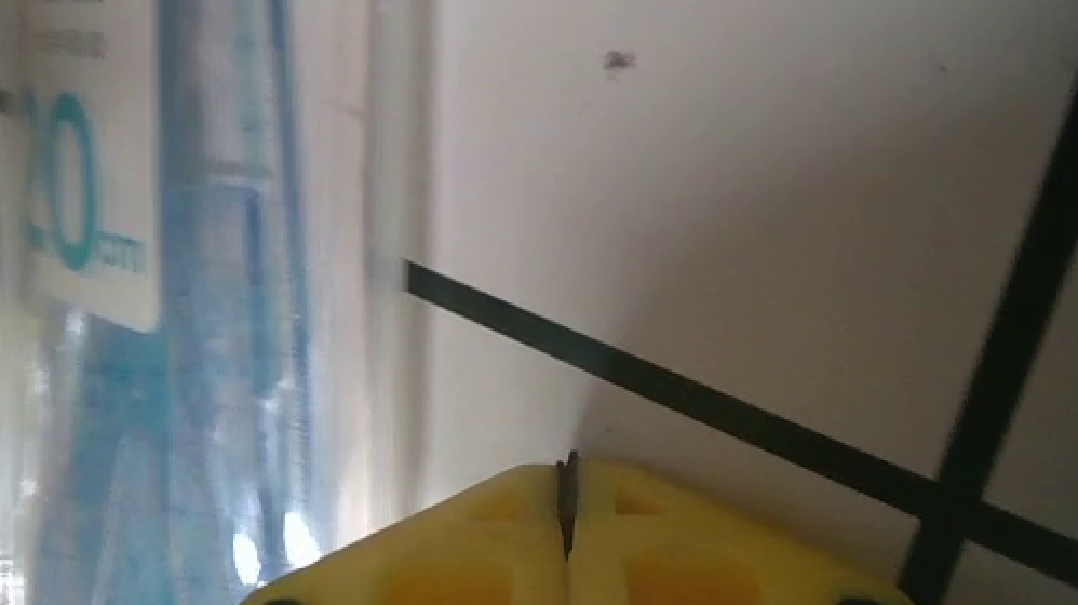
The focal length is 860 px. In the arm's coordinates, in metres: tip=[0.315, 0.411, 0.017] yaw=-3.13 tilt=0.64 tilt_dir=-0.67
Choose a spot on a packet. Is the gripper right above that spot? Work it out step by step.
Packet: pixel (186, 102)
Going straight down, the gripper lands at: (580, 503)
Offset right in the picture ≈ -0.060 m
Offset up in the picture ≈ 0.048 m
Picture right, in the arm's axes = (cos(yaw), sin(yaw)) = (cos(-3.13), sin(-3.13)) = (-1.000, -0.012)
Picture up, in the arm's axes = (-sin(yaw), cos(yaw)) = (0.012, -1.000)
Move = offset right × picture right + offset up × picture up = -0.060 × (-1.000, -0.012) + 0.048 × (0.012, -1.000) = (0.061, -0.047) m
New position = tip + move = (0.315, 0.411) + (0.061, -0.047) = (0.376, 0.364) m
Length of the move = √(0.061² + (-0.047)²) = 0.077 m
Lined up (within 0.02 m)? 0.077 ≥ 0.02, so no
